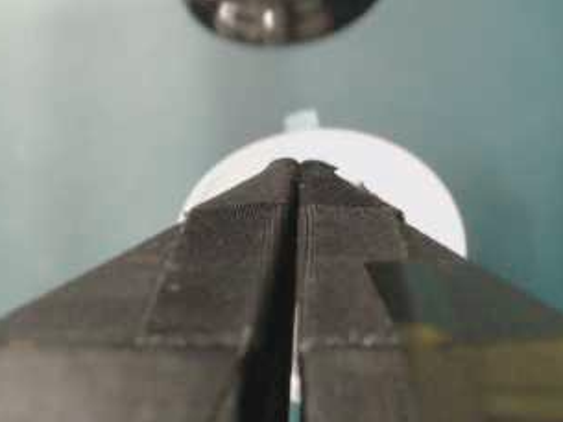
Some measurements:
Prompt: Work out how far pixel (67,41) is from the camera's viewpoint. Round it. Say it as you would aloud.
Response: Forty-six centimetres

Prompt: Guess how far pixel (37,288) is from the lens. Round it. Say it as you would aloud.
Response: Forty centimetres

Prompt: what is distance of pixel (486,146) to the camera
Round it. Say it as you would aloud.
Response: Forty centimetres

Prompt: Can you estimate how far pixel (41,120) is from pixel (10,227)? Round it. Say it as you would aloud.
Response: Five centimetres

Prompt: Q: distance between pixel (405,6) and pixel (67,41)? Round it. Say it as you would aloud.
Response: Thirteen centimetres

